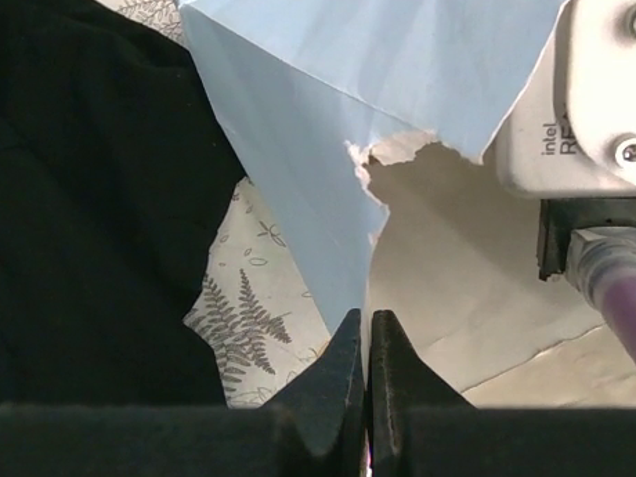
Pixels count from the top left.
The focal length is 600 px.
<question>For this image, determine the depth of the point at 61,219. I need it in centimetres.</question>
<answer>30.5 cm</answer>
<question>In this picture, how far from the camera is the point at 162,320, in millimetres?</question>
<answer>311 mm</answer>
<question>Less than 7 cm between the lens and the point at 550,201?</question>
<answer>No</answer>
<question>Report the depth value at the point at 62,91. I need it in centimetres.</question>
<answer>33.5 cm</answer>
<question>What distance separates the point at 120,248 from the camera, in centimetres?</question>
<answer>31.2 cm</answer>
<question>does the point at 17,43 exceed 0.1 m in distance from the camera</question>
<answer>Yes</answer>
